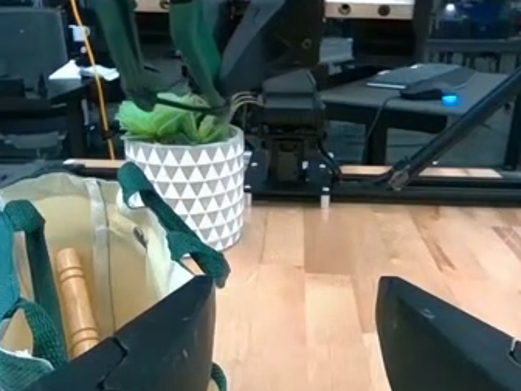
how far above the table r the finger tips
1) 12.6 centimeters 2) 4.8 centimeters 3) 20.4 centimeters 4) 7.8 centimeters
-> 3) 20.4 centimeters
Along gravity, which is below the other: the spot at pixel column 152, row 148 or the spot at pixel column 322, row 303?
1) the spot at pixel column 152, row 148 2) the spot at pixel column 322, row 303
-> 2) the spot at pixel column 322, row 303
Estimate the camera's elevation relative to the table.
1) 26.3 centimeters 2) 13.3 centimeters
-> 1) 26.3 centimeters
